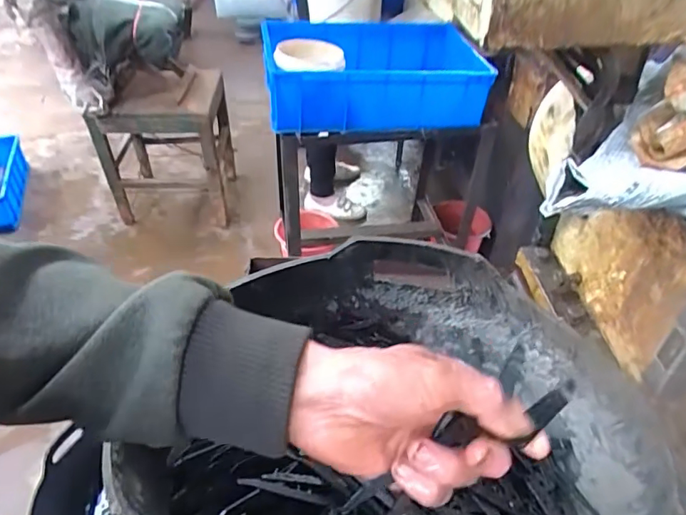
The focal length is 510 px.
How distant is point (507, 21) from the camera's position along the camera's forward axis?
1.223 ft

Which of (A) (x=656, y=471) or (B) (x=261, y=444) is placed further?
(A) (x=656, y=471)

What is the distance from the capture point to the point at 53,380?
0.894ft

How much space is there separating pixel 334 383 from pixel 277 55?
1046 millimetres

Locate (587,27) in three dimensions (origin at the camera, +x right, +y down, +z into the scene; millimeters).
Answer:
(181, -171, 381)

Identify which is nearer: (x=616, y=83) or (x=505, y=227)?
(x=616, y=83)

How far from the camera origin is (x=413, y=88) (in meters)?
1.121

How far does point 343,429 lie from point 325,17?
4.952 ft

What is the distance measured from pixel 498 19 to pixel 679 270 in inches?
11.83

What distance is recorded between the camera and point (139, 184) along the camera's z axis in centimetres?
207.2

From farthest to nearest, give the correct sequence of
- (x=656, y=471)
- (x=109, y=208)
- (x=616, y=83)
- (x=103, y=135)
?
(x=109, y=208) → (x=103, y=135) → (x=616, y=83) → (x=656, y=471)

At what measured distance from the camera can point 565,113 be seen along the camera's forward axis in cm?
72.9

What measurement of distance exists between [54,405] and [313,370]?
0.475 ft

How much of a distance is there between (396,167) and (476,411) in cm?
215.0

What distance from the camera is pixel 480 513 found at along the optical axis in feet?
1.399

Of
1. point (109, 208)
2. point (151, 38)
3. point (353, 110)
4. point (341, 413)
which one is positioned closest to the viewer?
point (341, 413)

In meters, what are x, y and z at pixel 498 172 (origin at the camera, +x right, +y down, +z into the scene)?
(0.520, -0.283, 1.725)

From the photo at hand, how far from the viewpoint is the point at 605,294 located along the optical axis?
0.612 m

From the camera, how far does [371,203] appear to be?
220.3cm

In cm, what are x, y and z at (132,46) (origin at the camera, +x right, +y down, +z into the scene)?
(-71.0, -71.2, 173.3)

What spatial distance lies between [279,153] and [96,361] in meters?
1.007

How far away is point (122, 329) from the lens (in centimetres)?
27.9
